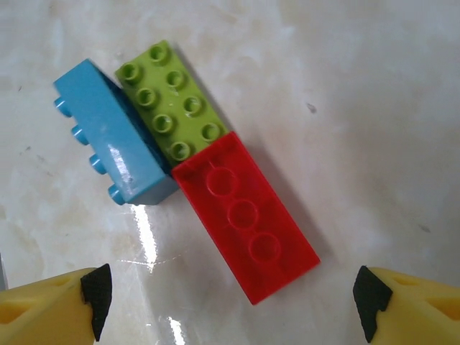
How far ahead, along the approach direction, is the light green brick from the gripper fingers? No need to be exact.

That'd be 3 inches.

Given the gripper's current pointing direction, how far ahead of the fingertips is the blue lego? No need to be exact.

Something like 2 inches.

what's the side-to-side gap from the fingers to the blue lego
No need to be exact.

Roughly 2 inches to the left for the blue lego.

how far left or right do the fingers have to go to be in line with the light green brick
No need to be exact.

I'd say 1 inch to the left.

